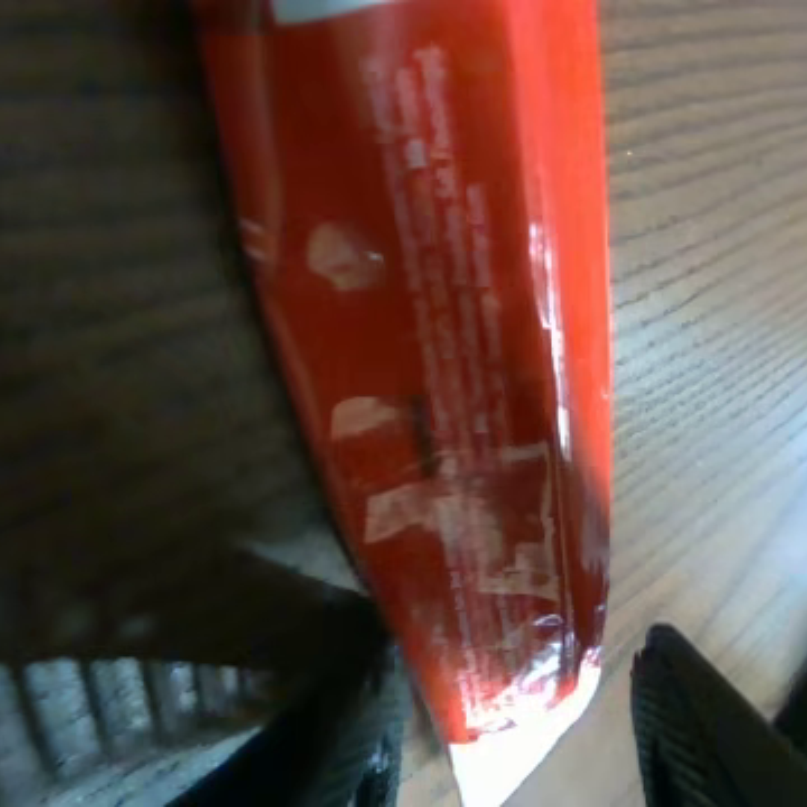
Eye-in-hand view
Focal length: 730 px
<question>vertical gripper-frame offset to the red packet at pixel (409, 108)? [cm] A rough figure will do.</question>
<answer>7 cm up</answer>
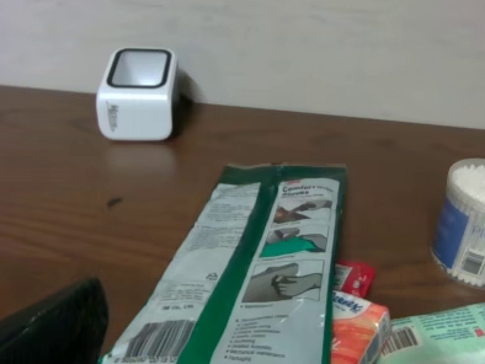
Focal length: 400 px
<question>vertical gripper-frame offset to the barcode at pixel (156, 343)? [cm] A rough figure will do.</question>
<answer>11 cm down</answer>
